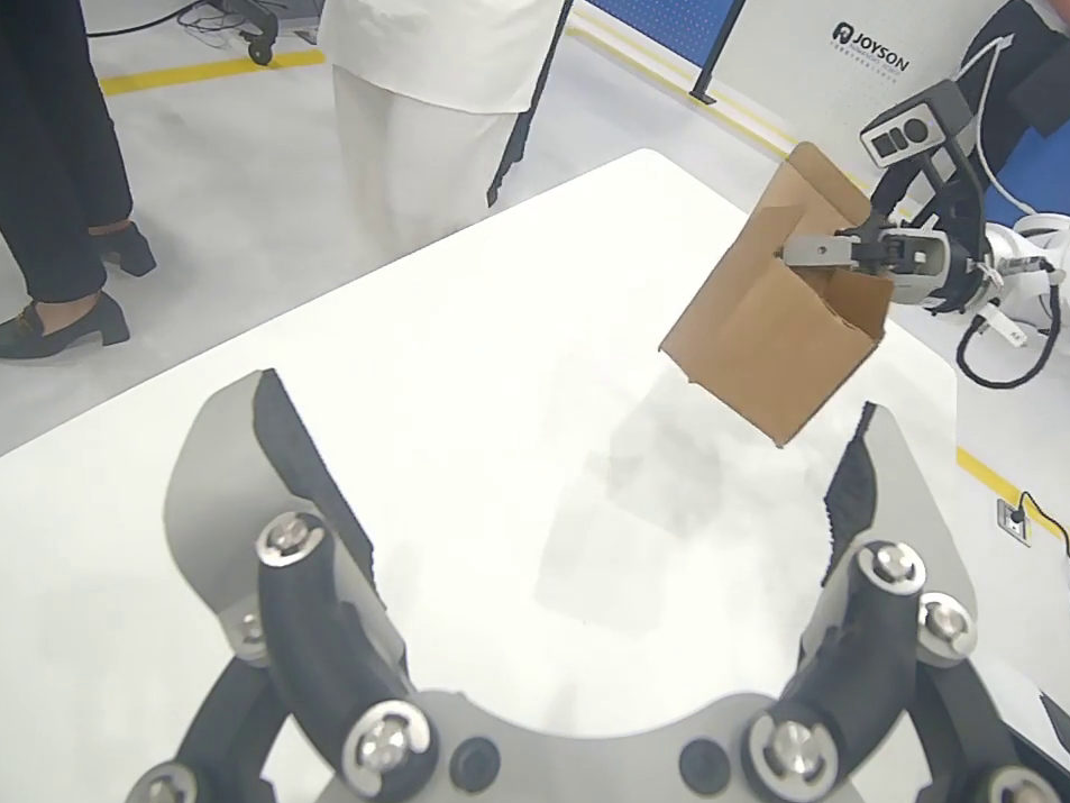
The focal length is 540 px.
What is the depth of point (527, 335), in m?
0.490
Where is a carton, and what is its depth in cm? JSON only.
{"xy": [775, 335], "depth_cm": 31.7}
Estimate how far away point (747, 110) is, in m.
3.118
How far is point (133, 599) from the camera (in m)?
0.254
